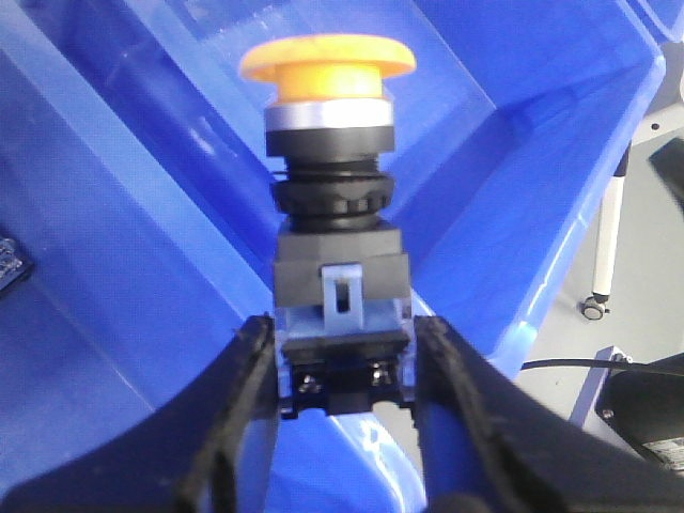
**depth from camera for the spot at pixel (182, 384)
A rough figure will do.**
0.26m

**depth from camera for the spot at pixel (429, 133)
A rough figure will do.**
0.53m

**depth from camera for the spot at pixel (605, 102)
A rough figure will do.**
0.47m

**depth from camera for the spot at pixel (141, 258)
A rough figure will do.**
0.20m

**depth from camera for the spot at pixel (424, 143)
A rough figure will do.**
0.52m

